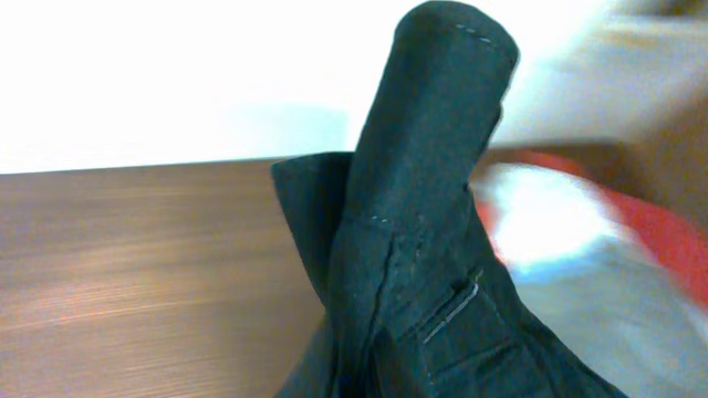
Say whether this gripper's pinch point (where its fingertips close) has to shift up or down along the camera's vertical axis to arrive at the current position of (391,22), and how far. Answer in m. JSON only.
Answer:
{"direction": "up", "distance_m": 0.167}

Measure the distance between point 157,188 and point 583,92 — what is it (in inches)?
18.30

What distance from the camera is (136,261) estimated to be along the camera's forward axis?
326 mm

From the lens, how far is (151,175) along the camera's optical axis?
36.9cm

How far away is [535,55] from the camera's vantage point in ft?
1.069

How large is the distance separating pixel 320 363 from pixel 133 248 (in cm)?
33.2

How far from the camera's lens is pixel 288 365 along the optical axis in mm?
305

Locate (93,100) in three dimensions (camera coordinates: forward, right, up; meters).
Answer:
(0.286, -0.207, 0.079)

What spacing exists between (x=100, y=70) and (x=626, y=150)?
2.042 ft

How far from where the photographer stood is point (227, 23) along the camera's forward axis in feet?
0.812

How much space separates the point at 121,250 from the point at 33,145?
0.119 m

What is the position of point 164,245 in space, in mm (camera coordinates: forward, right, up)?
(337, -176, -46)

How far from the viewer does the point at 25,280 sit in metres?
0.305

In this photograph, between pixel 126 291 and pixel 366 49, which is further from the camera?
pixel 126 291

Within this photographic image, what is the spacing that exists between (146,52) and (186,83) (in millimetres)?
37

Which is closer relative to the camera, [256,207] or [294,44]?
[294,44]

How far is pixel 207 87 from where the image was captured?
0.295 metres

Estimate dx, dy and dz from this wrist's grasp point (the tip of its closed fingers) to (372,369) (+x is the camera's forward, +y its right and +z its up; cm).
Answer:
(-3.2, 0.4, 0.4)

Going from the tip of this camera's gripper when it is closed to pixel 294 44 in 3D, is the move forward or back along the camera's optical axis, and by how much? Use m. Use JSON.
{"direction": "forward", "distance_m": 0.178}

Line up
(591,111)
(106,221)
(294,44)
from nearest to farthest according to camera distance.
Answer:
(294,44), (106,221), (591,111)

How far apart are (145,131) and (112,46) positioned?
0.092 m

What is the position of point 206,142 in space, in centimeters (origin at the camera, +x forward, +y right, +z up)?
(35.5, -14.3, 5.5)

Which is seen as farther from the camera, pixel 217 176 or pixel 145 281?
pixel 217 176

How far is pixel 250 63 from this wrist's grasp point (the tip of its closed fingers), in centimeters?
24.6

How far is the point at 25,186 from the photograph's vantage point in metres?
0.343

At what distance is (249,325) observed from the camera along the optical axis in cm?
31.6

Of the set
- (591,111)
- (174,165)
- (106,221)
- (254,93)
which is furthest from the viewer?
(591,111)
